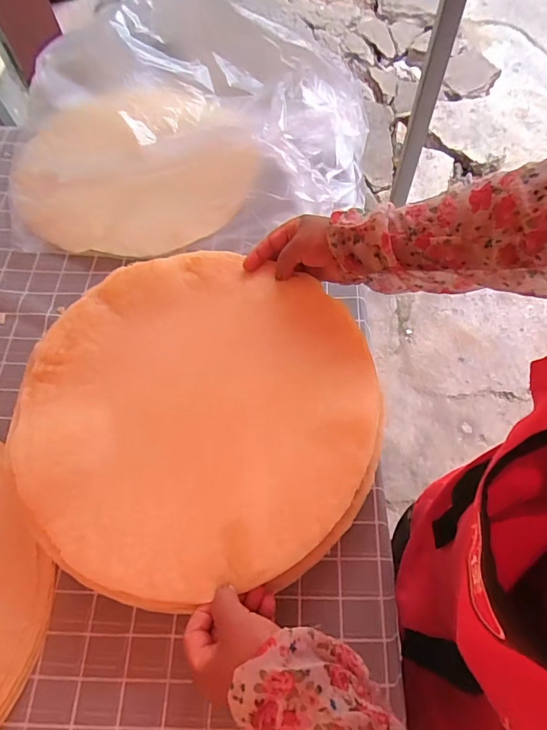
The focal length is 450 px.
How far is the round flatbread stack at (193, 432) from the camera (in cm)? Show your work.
Edges: (6, 437), (381, 437)
Actual span: about 38.2 cm
Apparent span = 381 - 6 = 375 px
Distance = focal length * actual span / apparent span = 450 * 38.2 / 375 = 45.8 cm
